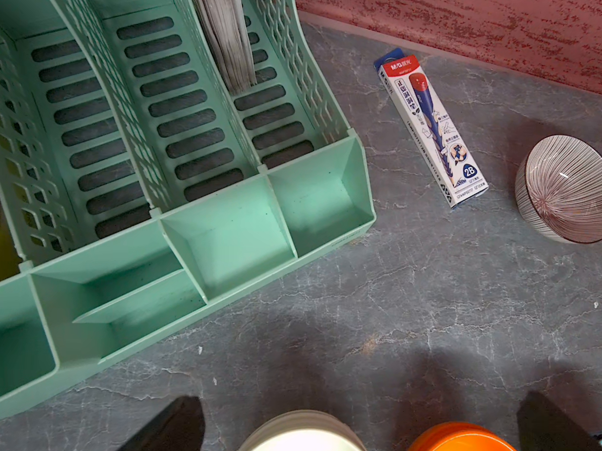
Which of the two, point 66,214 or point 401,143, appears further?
point 401,143

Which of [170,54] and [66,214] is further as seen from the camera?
[170,54]

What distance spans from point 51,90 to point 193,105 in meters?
0.131

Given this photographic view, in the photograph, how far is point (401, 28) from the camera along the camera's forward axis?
425 millimetres

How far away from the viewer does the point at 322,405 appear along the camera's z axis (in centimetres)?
30.4

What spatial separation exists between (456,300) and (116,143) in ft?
1.242

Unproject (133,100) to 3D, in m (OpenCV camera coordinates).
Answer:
(-0.166, -0.120, 0.372)

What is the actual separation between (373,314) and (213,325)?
151 millimetres

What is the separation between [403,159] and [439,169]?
0.043 meters

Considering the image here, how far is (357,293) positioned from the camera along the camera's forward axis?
330 mm

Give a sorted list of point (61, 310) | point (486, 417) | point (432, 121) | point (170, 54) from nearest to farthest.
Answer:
point (61, 310), point (486, 417), point (432, 121), point (170, 54)

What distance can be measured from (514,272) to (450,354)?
118mm

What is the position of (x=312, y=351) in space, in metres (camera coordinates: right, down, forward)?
(0.013, 0.112, 0.315)

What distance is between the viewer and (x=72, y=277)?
27.6cm

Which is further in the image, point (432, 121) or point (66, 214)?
point (432, 121)

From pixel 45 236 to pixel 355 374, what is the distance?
0.886ft

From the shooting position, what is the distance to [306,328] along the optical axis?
0.321 m

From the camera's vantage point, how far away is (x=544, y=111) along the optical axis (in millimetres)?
391

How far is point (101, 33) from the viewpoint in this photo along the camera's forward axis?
362 mm

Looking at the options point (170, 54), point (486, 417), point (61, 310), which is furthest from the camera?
point (170, 54)

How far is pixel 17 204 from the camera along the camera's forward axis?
267 millimetres

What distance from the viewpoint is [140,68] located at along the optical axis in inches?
15.24

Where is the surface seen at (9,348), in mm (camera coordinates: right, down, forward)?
(-228, 93, 311)
